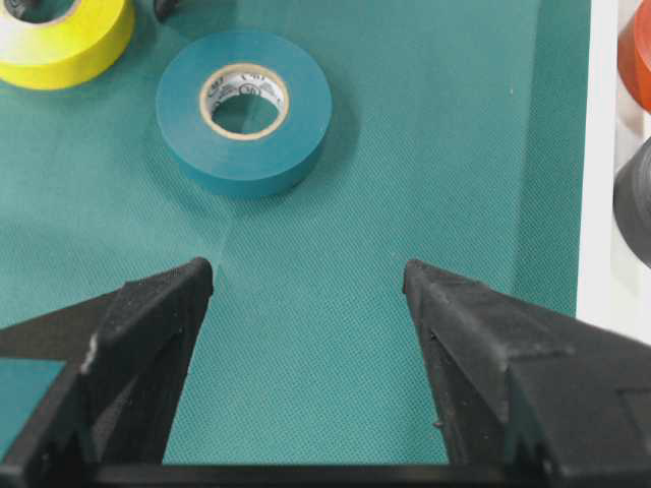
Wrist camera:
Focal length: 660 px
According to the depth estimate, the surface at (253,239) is 27.2 centimeters from the camera.
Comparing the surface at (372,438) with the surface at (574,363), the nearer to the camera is the surface at (574,363).
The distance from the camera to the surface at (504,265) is 27.2 centimeters.
